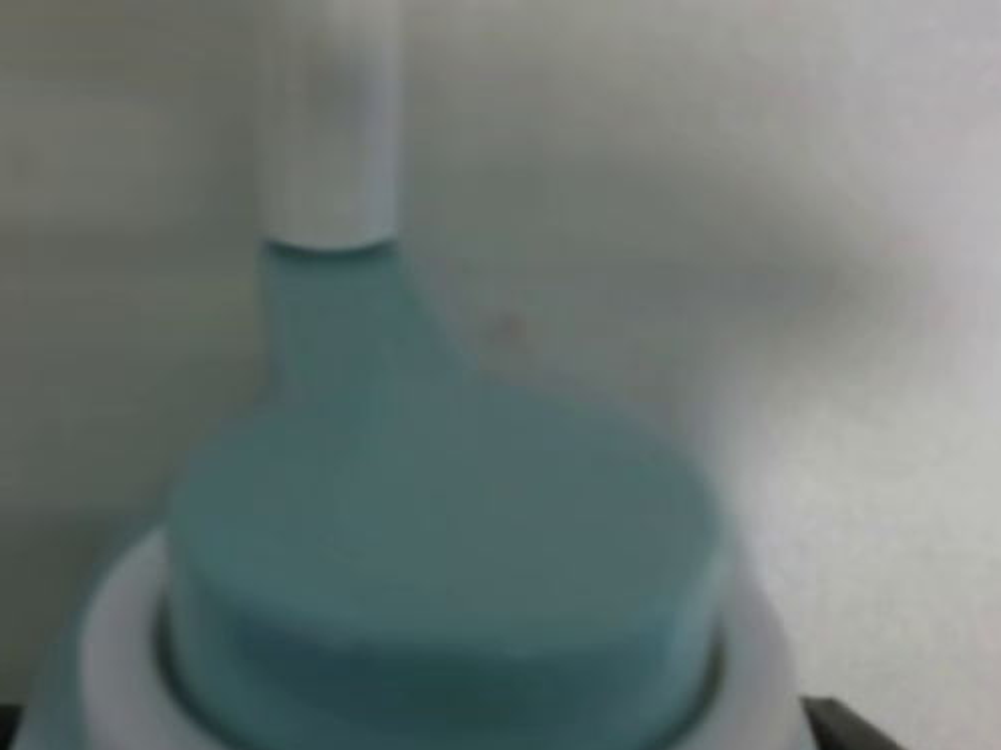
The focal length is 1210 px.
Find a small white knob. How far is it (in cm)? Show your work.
Position in the image: (332, 121)
Opposite edges: (260, 124), (401, 126)
Span in the image = √((401 − 260)² + (126 − 124)²) = 141 px
Physical span ≈ 1.2 cm
Depth = focal length × physical span ÷ span in the image = 1210 × 1.2 ÷ 141 = 10.3 cm
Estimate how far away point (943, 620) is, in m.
0.126
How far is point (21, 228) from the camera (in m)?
0.111
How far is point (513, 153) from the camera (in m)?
0.106
